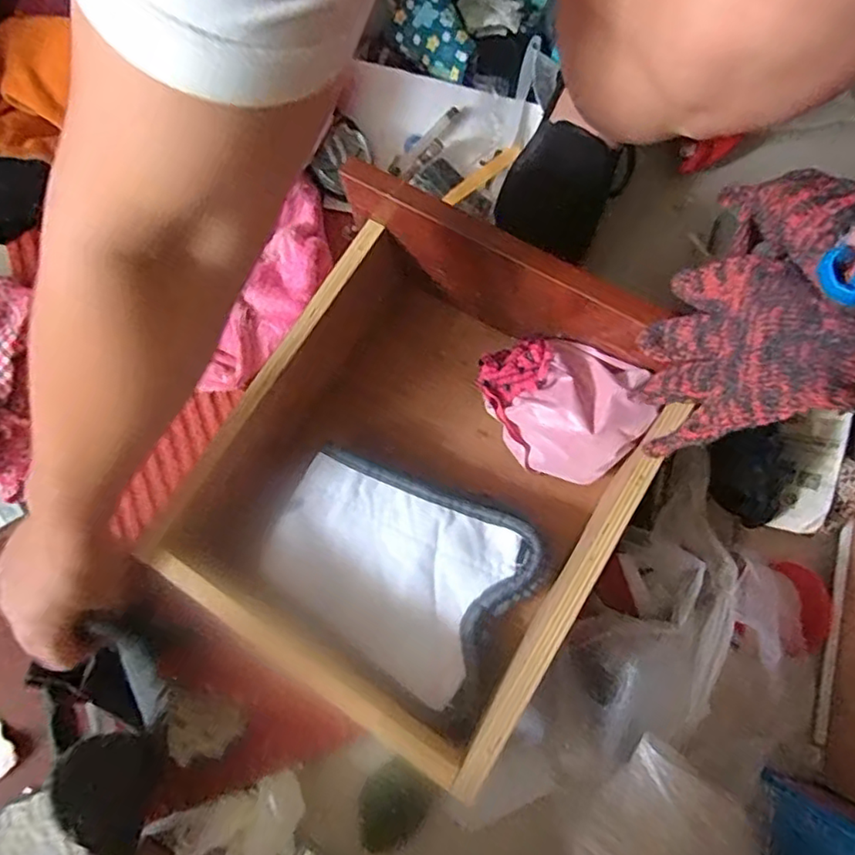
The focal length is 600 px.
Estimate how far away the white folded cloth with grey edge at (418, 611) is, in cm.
44.7
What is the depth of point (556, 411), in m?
0.409
